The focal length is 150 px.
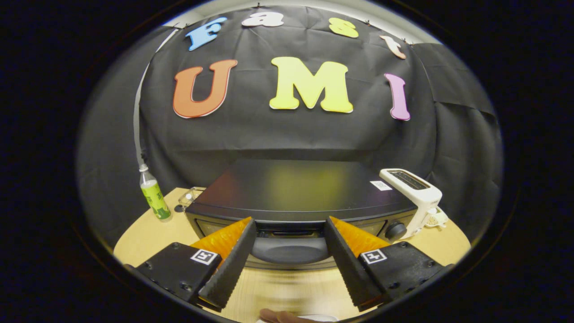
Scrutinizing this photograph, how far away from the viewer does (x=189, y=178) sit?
52.4 centimetres

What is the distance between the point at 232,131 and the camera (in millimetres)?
495

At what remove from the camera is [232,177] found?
0.774 feet

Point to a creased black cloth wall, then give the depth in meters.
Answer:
[287, 134], 0.520 meters

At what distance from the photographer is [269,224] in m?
0.137

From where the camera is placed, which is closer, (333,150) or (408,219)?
(408,219)

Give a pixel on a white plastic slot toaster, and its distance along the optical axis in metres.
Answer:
(414, 193), 0.224 metres

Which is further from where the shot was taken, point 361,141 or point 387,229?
point 361,141

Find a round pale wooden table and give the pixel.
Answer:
(147, 233)

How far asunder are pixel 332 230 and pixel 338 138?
488 mm

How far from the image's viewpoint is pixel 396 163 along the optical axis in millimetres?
614

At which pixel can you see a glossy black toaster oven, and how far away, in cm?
(296,190), 20.2 cm

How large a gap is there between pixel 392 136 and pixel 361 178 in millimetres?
516

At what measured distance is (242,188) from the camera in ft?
0.662

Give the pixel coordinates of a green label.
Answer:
(154, 197)

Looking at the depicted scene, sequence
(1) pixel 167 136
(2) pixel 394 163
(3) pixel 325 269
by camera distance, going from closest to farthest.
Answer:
(3) pixel 325 269 → (1) pixel 167 136 → (2) pixel 394 163

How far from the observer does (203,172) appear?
520 millimetres

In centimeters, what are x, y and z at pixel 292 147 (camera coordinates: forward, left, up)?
(52.7, -0.6, 8.3)

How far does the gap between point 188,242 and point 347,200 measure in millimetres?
383

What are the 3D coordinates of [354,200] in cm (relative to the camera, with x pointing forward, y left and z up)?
(17.4, -8.3, -5.0)

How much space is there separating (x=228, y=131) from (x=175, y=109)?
302mm

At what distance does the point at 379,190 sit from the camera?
19.7 cm
